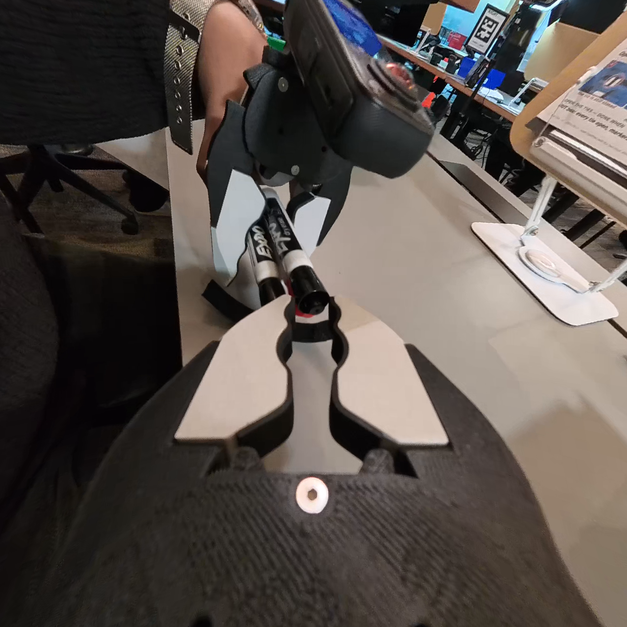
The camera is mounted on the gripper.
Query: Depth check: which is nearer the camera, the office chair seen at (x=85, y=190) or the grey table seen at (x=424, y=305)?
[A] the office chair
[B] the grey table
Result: B
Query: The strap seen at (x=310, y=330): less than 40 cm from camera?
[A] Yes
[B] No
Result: A
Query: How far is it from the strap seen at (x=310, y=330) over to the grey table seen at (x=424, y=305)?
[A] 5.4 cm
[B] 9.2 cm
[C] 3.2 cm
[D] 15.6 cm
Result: D
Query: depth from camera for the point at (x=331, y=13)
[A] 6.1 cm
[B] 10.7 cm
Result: B
